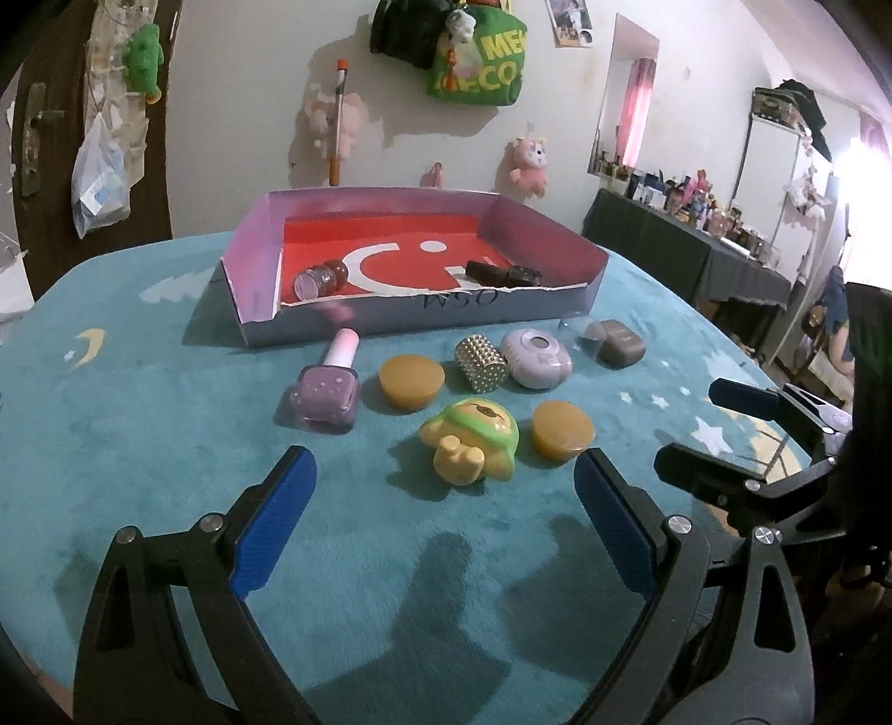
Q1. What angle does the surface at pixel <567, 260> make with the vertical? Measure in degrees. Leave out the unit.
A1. 1

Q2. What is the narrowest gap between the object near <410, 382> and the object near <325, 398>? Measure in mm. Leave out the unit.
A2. 13

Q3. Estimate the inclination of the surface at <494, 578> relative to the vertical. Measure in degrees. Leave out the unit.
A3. 90

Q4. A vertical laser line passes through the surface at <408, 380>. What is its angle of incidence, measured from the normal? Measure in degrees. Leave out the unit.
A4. 4

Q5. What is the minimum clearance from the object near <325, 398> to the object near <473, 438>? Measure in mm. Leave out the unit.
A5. 37

